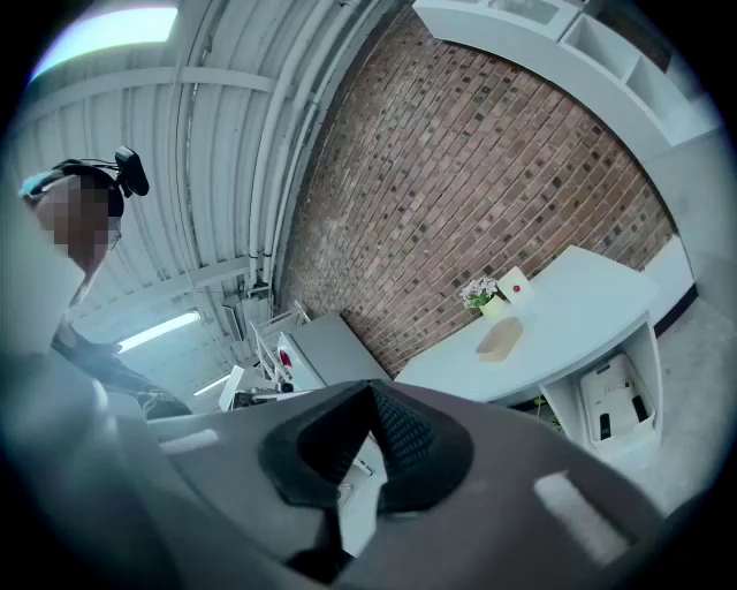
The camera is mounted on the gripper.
Along the camera's viewing axis, point column 335, row 281 is 4.9 ft out.
The depth of point column 225, row 255 is 5.5 ft.
In camera coordinates, point column 362, row 163 has a depth of 3.1 ft.
From the viewpoint of this photo, point column 443, row 209 is 2.5 ft away.
The estimated depth of point column 238, row 318 from the camera is 7.6 ft.
